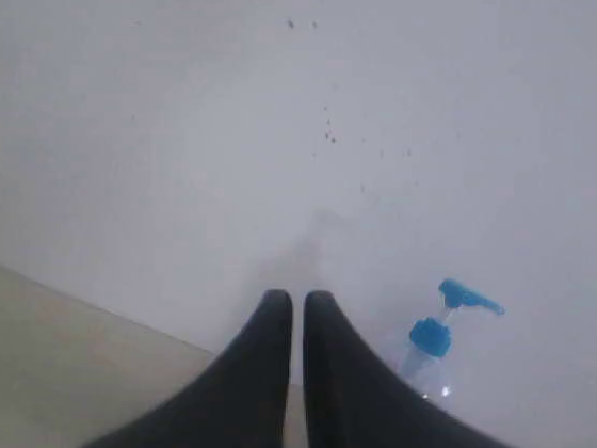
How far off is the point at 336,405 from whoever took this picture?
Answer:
That's 2.8 in.
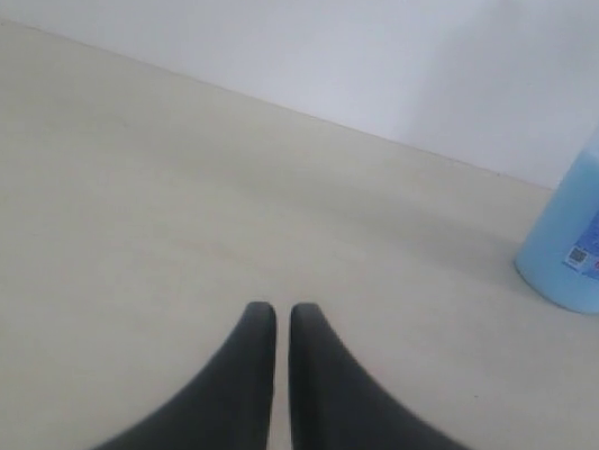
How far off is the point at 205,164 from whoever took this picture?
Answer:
That's 21.1 in.
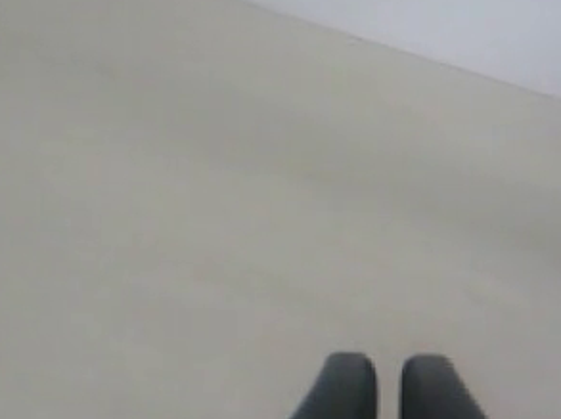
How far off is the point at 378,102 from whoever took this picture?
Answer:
That's 24.5 in.
